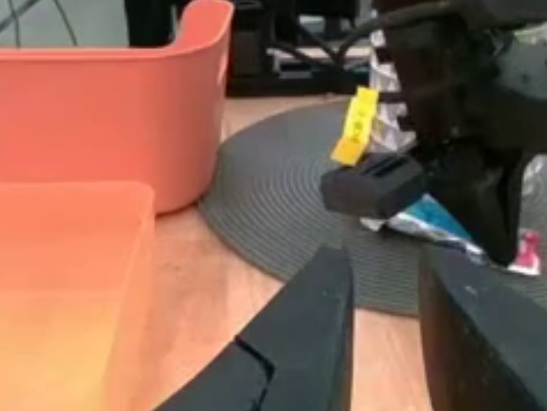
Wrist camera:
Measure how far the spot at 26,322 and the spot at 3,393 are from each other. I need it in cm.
Estimated: 5.6 cm.

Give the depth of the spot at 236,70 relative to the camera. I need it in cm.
Roughly 73.7 cm.

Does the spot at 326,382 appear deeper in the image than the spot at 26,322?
No.

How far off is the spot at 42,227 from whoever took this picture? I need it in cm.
Close to 43.4 cm.

